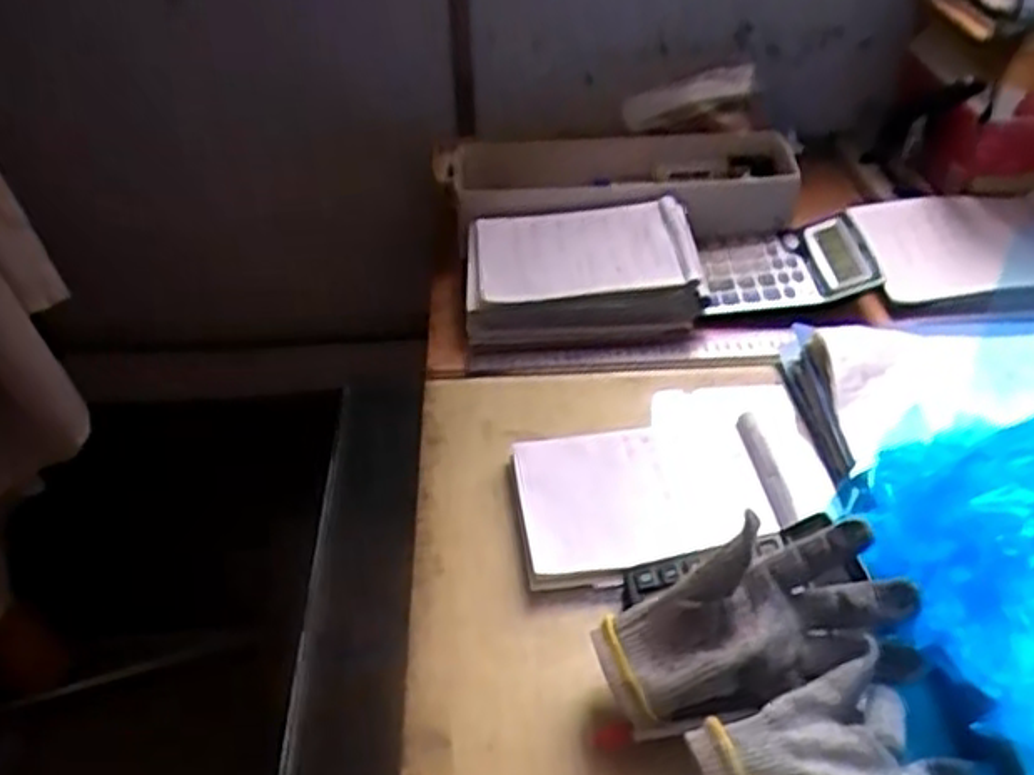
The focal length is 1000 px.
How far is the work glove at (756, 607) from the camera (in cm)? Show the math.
Endpoints: (625, 716), (872, 531)
Actual size: about 17.9 cm
Size in the image = sqrt((872 - 625)^2 + (716 - 531)^2) = 309 px
Distance from the camera = focal length * actual size / size in the image = 1000 * 17.9 / 309 = 57.9 cm
